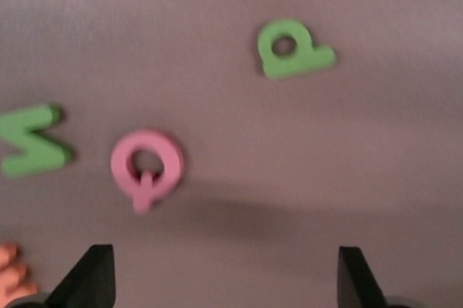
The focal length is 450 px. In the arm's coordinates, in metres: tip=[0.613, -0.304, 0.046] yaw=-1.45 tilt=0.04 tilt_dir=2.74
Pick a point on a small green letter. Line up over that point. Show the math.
Small green letter: pixel (309, 58)
Where the gripper would land: (234, 220)
Error right in the image ≈ 0.036 m
Error up in the image ≈ 0.079 m
Image right, in the arm's axes = (cos(yaw), sin(yaw)) = (cos(-1.45), sin(-1.45)) = (0.121, -0.993)
Image up, in the arm's axes = (-sin(yaw), cos(yaw)) = (0.993, 0.121)
Move = error right · image right + error up · image up = 0.036 · (0.121, -0.993) + 0.079 · (0.993, 0.121) = (0.083, -0.026) m
New position = tip + move = (0.613, -0.304) + (0.083, -0.026) = (0.696, -0.330) m
Distance to move = √(0.083² + (-0.026)²) = 0.087 m
Lined up before the move (within 0.02 m)? 0.087 ≥ 0.02, so no
